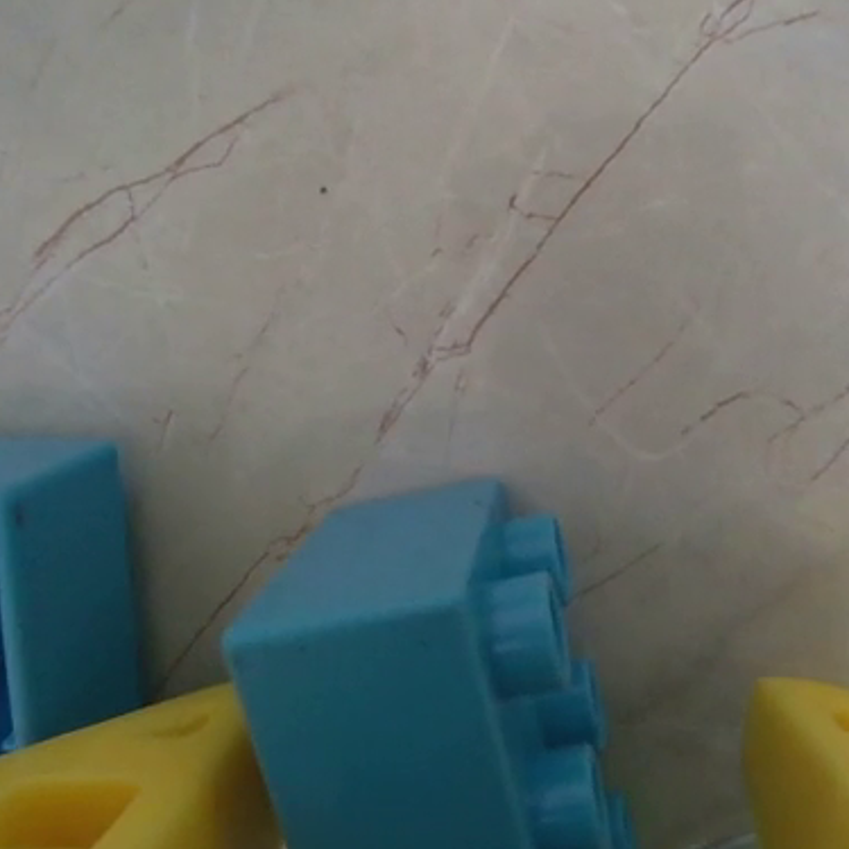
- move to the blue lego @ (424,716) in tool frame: left 1 centimeter, then up 2 centimeters, then back 2 centimeters
